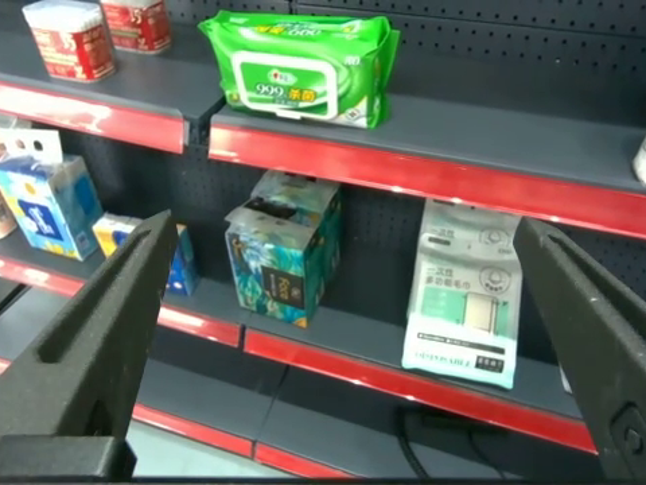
[request] Taking depth into account, what's the distance between the point at (x=578, y=127) and the point at (x=72, y=283)? (Unit: millimetres)
[reply] 854 mm
[request] Is it the point at (x=104, y=77) or the point at (x=148, y=205) that's farther from the camera?
[reply] The point at (x=148, y=205)
[request] How far away does the point at (x=578, y=127) sit from the point where this was shot? (Unit: millimetres)
[reply] 511 mm
[request] camera to the point at (x=72, y=283) distance pls
(Unit: millimetres)
[reply] 821 mm
[request] How far does the camera sit from the point at (x=210, y=396)? (Unit: millimetres)
[reply] 1021 mm
[request] If you stretched a string from the point at (x=148, y=205) straight to the point at (x=210, y=396), how long would it be? (Unit: millimetres)
[reply] 462 mm
[request] What's the 3D distance the point at (x=104, y=77) to the point at (x=206, y=108)? (Unit: millimetres)
[reply] 171 mm
[request] What's the z-distance of the point at (x=629, y=68) from the camera? (Unit: millimetres)
[reply] 602 mm
